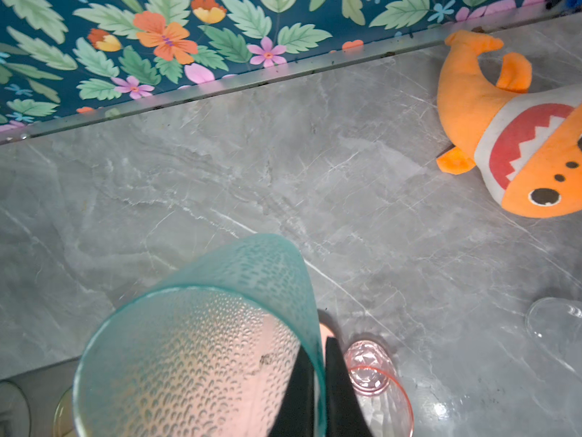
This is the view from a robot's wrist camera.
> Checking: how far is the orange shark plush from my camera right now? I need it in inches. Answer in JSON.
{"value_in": 8.1}
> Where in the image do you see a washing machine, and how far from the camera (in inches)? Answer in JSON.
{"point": null, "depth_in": null}
